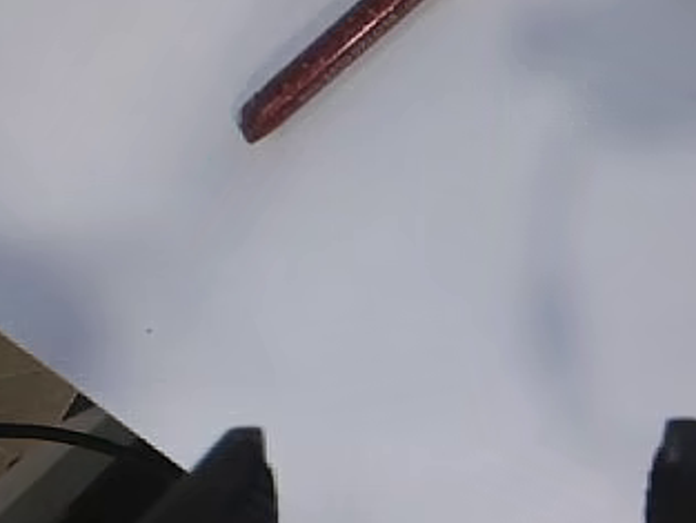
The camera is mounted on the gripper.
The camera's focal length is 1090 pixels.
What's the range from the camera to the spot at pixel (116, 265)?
I'd say 41.6 centimetres.
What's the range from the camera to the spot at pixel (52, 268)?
I'd say 42.4 centimetres.
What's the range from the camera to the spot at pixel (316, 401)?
I'd say 39.5 centimetres.
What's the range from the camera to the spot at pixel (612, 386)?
I'd say 36.4 centimetres.
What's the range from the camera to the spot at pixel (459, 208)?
I'd say 37.8 centimetres.
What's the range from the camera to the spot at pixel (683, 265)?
I'd say 35.6 centimetres.
